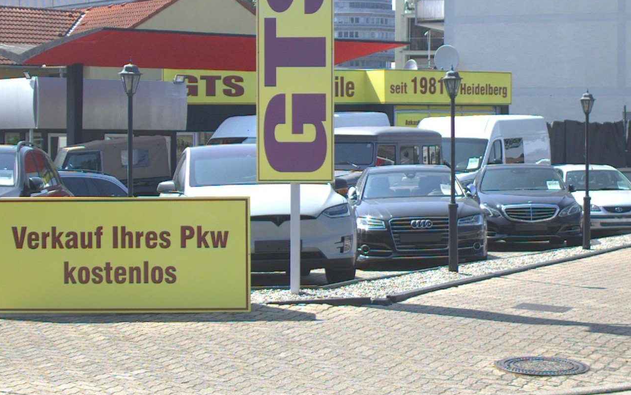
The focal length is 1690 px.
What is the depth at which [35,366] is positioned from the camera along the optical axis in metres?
13.1

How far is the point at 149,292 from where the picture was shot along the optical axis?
1551 cm

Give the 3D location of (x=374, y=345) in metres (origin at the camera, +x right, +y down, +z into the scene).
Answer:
(0.48, 1.20, 13.91)

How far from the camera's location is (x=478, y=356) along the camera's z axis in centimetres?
1335

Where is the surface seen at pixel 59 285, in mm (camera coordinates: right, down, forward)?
(-2357, 806, 15558)

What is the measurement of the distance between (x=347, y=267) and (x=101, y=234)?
12.3ft

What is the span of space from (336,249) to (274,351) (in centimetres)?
479

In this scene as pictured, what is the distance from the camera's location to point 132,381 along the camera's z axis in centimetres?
1245

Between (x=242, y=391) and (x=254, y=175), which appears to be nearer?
(x=242, y=391)

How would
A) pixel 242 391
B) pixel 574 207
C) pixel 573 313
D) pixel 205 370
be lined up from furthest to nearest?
pixel 574 207 > pixel 573 313 > pixel 205 370 > pixel 242 391

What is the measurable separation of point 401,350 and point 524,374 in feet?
4.80

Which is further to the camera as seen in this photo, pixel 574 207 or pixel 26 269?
pixel 574 207

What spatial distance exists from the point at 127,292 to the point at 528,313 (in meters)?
3.67

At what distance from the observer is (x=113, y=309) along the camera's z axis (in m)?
15.5

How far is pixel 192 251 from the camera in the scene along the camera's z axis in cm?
1552

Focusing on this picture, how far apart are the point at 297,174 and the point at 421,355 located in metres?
3.31

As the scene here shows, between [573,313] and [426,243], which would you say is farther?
[426,243]

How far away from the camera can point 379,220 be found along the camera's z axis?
2313 centimetres

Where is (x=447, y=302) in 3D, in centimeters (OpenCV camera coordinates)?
(125, 98, 1600)

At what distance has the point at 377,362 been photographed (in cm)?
1324

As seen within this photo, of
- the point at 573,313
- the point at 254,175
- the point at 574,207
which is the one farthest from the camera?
the point at 574,207

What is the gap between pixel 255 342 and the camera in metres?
14.1

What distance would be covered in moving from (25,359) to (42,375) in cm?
94
